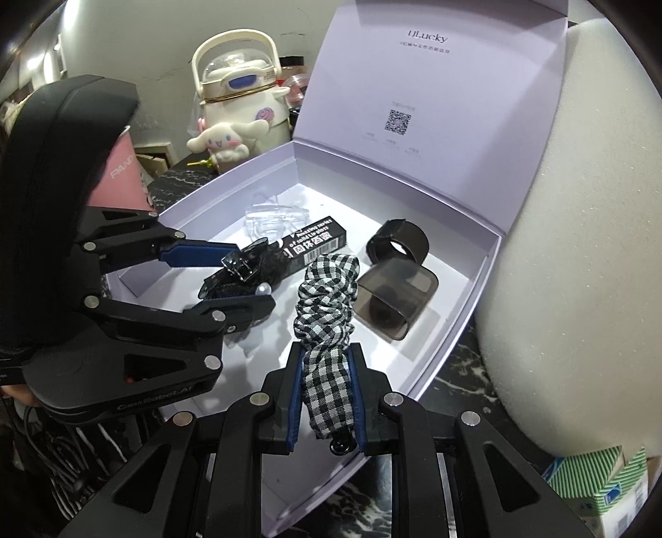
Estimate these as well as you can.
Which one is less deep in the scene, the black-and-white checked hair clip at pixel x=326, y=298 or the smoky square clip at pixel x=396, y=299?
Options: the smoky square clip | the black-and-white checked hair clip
the black-and-white checked hair clip
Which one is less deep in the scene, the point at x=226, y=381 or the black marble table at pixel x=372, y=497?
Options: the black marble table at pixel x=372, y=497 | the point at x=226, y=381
the black marble table at pixel x=372, y=497
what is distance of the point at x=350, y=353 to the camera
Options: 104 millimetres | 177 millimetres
104 millimetres
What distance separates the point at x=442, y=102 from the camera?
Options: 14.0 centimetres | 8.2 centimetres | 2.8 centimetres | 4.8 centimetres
14.0 centimetres
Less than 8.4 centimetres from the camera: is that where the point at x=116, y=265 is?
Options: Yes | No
No
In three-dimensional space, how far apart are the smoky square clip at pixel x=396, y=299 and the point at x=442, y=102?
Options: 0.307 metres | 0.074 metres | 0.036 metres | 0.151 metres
0.151 metres
